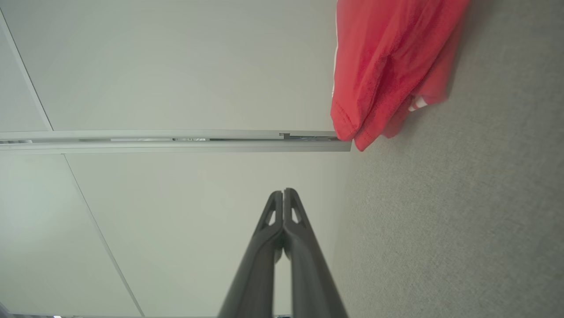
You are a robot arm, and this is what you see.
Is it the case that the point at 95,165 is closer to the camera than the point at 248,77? No.
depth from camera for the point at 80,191 66.5 centimeters.
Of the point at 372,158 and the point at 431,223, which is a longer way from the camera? The point at 372,158.
